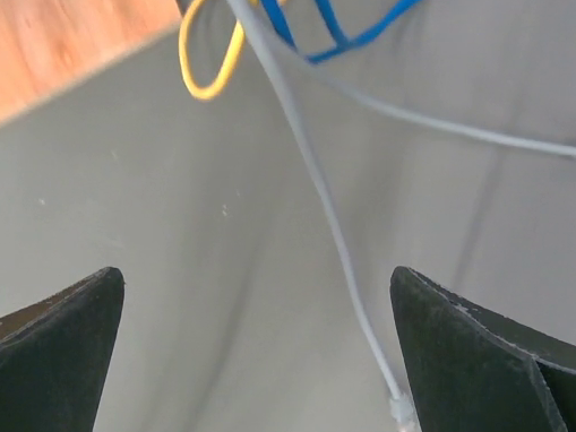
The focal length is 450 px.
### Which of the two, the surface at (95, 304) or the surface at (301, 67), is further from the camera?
The surface at (301, 67)

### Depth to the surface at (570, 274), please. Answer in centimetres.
31.4 cm

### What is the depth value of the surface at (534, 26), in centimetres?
32.6 cm

